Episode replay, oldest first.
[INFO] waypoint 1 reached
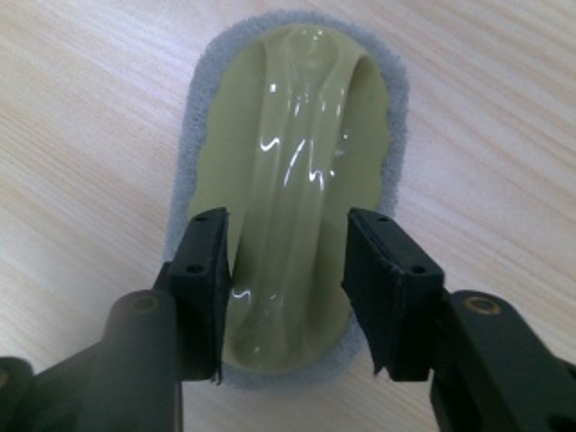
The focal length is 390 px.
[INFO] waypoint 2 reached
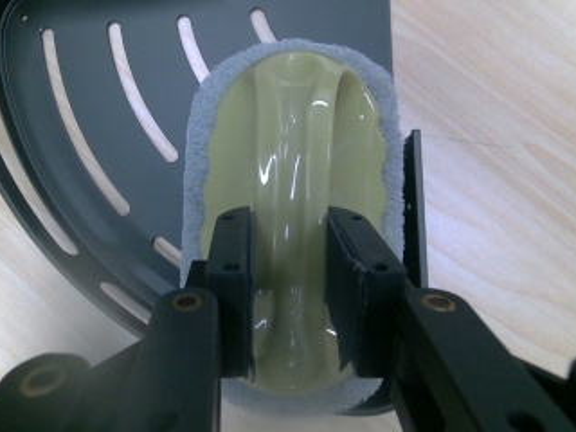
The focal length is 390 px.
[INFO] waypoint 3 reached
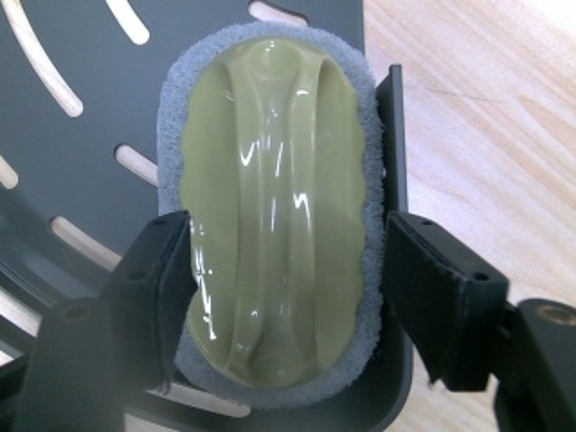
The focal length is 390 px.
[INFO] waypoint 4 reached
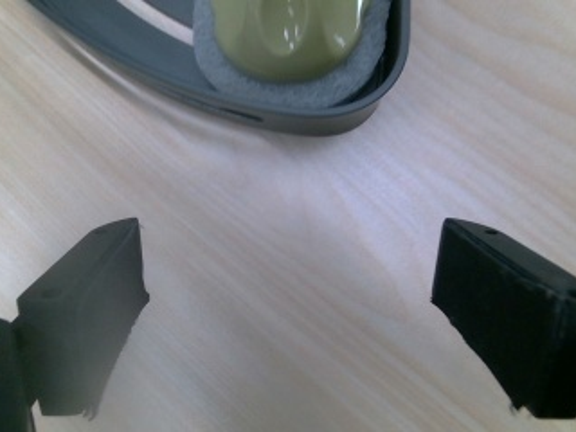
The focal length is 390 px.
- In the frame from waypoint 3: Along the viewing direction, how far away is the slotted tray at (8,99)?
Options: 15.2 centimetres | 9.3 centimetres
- 15.2 centimetres
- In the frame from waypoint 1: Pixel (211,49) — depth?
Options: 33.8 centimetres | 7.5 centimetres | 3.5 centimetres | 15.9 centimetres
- 15.9 centimetres
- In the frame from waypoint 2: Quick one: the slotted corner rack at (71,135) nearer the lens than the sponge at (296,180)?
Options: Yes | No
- No
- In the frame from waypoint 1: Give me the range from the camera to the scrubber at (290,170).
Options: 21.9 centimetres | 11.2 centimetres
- 11.2 centimetres
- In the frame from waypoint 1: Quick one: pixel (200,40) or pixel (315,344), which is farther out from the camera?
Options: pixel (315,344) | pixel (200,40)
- pixel (200,40)
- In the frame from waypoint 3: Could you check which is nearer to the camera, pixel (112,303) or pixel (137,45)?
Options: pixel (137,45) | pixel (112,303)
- pixel (112,303)
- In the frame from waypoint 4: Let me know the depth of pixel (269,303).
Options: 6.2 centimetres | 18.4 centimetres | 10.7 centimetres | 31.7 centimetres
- 18.4 centimetres
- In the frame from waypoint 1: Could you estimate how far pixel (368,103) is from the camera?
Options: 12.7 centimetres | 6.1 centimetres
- 12.7 centimetres
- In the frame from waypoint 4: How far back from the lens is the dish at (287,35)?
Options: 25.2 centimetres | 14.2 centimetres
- 14.2 centimetres
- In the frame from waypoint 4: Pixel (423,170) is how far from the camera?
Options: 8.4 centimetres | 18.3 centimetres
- 18.3 centimetres
